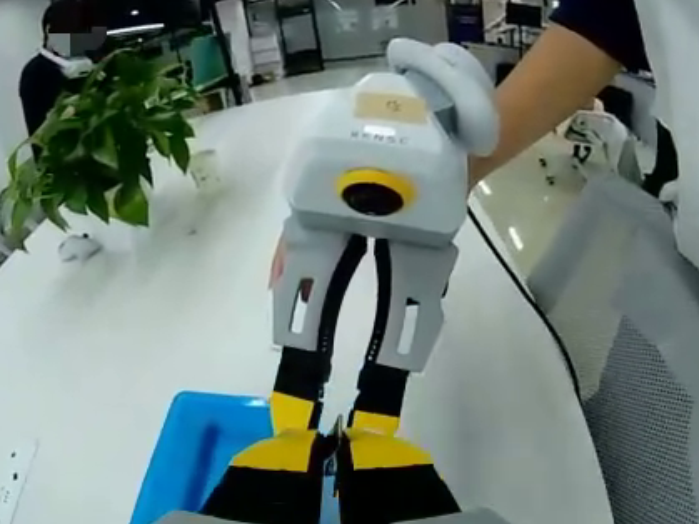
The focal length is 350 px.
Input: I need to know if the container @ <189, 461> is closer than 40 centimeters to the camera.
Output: yes
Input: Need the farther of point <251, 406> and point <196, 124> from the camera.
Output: That would be point <196, 124>.
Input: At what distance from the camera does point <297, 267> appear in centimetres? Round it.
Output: Point <297, 267> sits about 17 centimeters away.
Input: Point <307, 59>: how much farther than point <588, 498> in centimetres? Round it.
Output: Just about 555 centimeters.
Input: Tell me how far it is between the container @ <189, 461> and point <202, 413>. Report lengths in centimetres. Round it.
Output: Roughly 5 centimeters in a straight line.
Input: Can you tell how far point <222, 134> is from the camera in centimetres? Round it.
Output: Point <222, 134> sits about 111 centimeters away.
